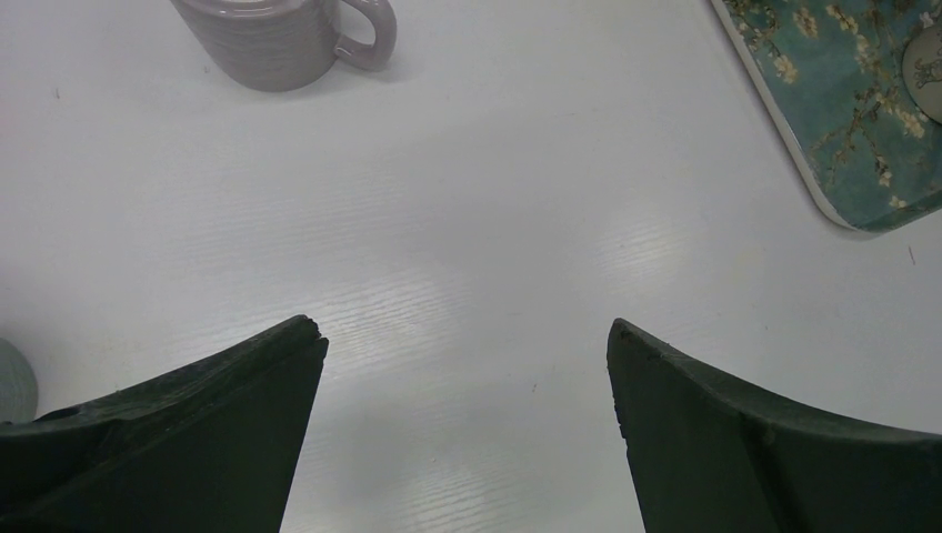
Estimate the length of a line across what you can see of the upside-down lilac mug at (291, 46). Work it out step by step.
True size ≈ 11.6 cm
Edge pixels: (203, 46), (394, 46)
Size in the image = 394 − 203 = 191 px
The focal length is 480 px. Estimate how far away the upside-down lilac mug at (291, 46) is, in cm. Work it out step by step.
Distance = focal length × true size / size in the image = 480 × 11.6 / 191 = 29.2 cm
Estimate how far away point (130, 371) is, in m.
0.283
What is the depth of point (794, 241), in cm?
38.0
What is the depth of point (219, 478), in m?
0.091
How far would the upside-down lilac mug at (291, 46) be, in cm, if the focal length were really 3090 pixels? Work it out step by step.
Distance = focal length × true size / size in the image = 3090 × 11.6 / 191 = 187.7 cm
